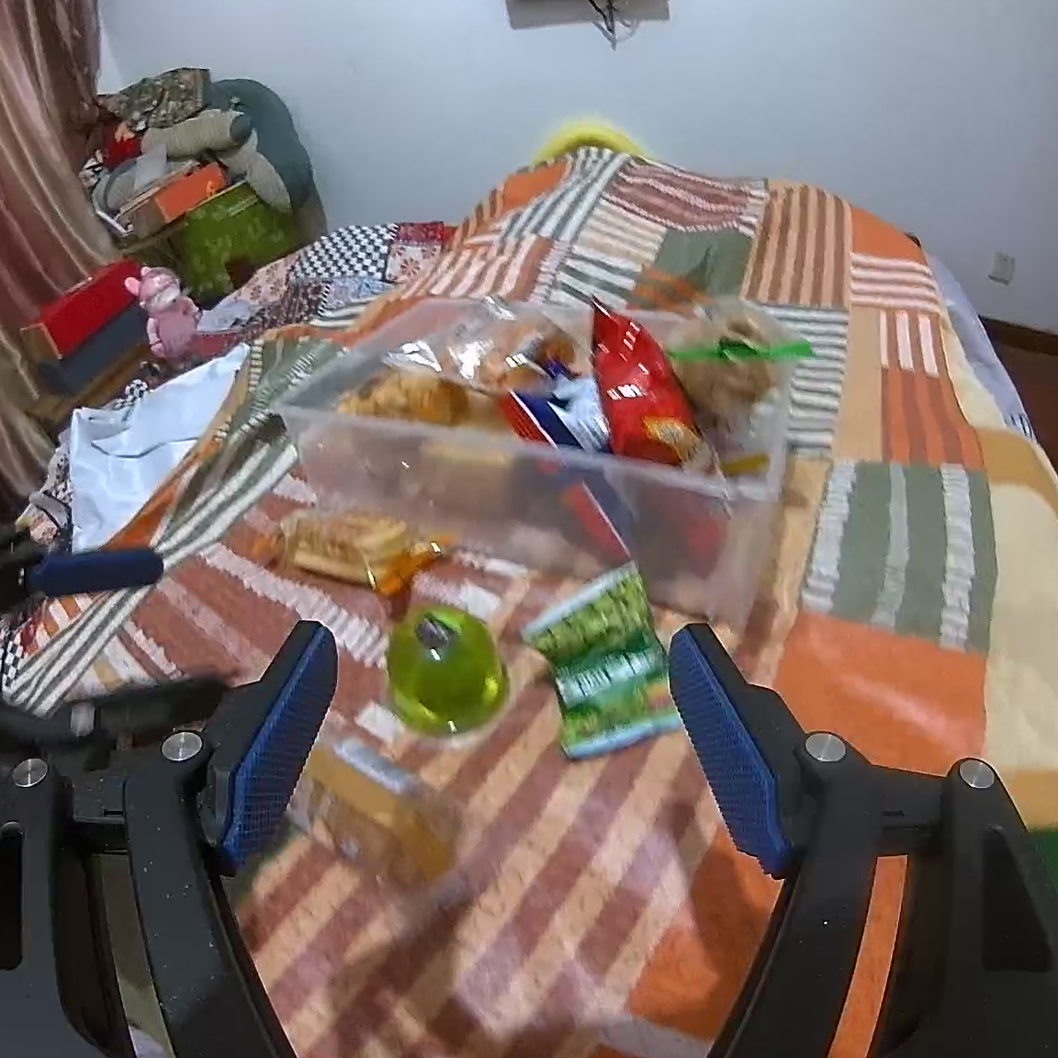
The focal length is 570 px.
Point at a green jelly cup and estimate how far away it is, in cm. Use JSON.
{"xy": [445, 676], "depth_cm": 20.0}
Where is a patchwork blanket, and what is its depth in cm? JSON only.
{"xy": [884, 674], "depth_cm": 18.5}
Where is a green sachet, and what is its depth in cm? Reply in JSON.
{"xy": [604, 674], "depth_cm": 19.7}
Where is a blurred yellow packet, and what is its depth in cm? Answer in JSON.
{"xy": [379, 812], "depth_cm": 14.1}
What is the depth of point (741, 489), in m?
0.18
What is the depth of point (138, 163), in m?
1.19
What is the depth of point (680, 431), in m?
0.21
